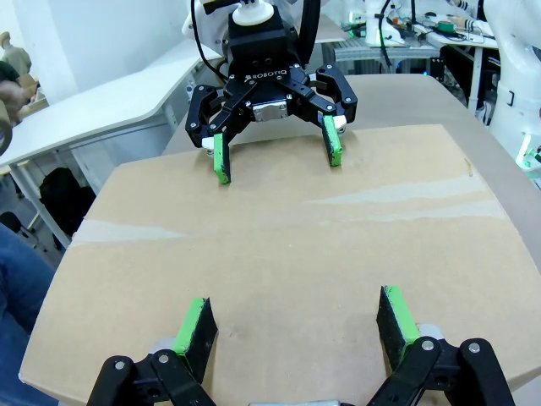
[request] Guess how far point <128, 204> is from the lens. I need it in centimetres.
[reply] Around 25.5 cm
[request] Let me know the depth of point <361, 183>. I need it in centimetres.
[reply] Around 22.7 cm
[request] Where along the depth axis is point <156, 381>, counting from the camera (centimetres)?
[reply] Around 8.9 cm
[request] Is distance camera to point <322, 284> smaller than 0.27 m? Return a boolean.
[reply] True
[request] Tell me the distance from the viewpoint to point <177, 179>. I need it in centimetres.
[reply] Around 27.1 cm
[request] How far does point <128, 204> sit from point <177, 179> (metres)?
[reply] Around 0.051 m
